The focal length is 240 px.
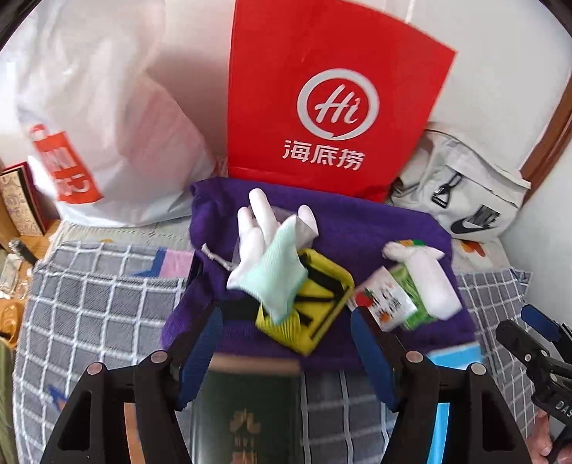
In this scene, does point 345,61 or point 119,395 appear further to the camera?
point 345,61

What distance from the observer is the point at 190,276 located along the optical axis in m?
0.21

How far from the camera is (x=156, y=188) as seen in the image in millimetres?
221

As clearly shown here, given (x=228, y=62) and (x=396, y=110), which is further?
(x=228, y=62)

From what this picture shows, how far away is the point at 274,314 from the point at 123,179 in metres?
0.18

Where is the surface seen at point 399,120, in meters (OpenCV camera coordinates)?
(0.126, -0.127, 0.223)

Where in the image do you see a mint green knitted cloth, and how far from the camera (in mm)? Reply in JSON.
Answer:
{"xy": [279, 274], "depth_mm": 191}

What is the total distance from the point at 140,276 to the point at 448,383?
0.28 m

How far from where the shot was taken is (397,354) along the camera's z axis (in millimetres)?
71

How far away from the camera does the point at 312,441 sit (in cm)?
15.6

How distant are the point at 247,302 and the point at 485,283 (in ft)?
1.37

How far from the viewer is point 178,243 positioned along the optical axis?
0.26 m

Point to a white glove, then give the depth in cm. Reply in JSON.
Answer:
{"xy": [259, 228], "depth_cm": 22.9}

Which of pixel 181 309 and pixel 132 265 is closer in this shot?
pixel 181 309

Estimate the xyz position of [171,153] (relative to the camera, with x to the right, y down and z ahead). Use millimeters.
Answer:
(-116, -81, 213)

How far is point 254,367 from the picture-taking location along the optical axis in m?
0.14

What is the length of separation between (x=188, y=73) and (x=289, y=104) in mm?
176

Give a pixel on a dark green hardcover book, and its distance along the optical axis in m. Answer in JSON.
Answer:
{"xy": [248, 417], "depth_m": 0.121}

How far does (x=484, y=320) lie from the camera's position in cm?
26.5

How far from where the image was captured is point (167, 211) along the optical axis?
0.818ft
